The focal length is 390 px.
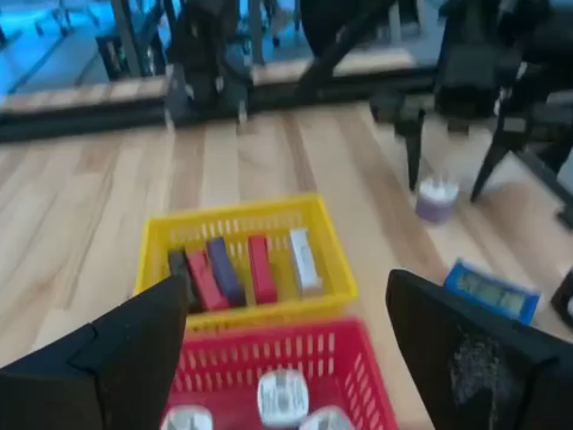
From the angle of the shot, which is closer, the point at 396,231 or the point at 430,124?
the point at 396,231

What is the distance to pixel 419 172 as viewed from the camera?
45.4 cm

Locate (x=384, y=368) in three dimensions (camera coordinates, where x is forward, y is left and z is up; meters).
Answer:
(0.279, -0.069, -0.109)

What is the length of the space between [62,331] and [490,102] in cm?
44.2

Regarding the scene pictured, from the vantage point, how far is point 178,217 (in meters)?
0.325

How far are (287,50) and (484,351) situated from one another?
3145 millimetres

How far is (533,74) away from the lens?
59.0cm

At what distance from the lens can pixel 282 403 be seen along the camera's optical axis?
0.226 meters

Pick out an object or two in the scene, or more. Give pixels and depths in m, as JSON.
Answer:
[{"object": "yellow tray", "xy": [149, 239], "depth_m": 0.310}]

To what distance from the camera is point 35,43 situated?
381.6 cm

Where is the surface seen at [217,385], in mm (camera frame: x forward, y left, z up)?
(261, 48, -117)

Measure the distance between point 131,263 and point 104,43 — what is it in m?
2.383

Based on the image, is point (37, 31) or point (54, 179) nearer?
point (54, 179)

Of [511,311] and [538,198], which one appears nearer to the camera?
[511,311]

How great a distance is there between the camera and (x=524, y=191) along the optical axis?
16.48 inches

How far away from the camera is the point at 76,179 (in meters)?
0.476

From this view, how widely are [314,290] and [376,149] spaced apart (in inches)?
10.15

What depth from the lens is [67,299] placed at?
0.333 metres
